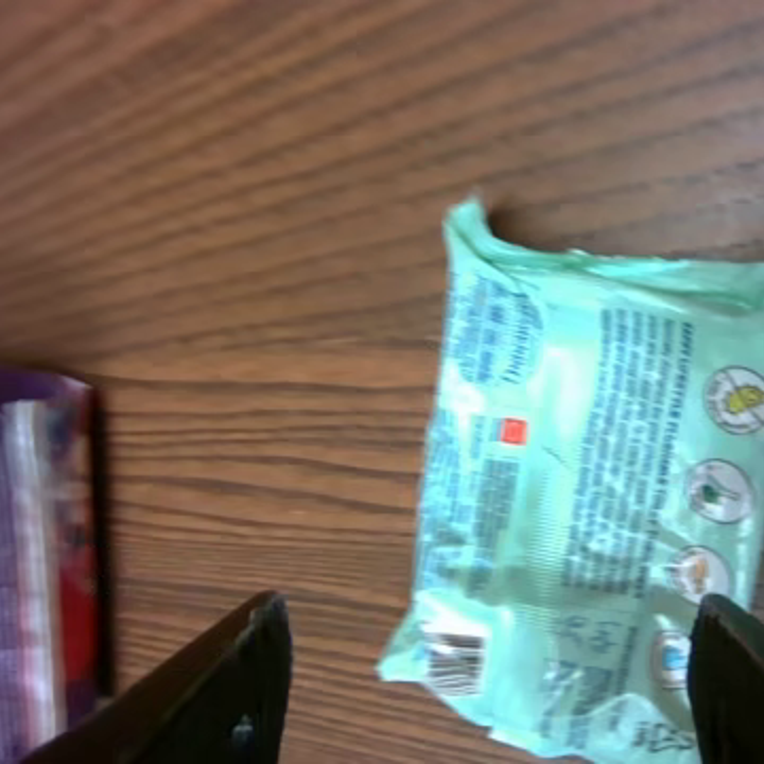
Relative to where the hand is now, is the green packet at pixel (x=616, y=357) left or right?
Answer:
right
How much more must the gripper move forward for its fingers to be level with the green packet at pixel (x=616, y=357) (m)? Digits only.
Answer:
0.054
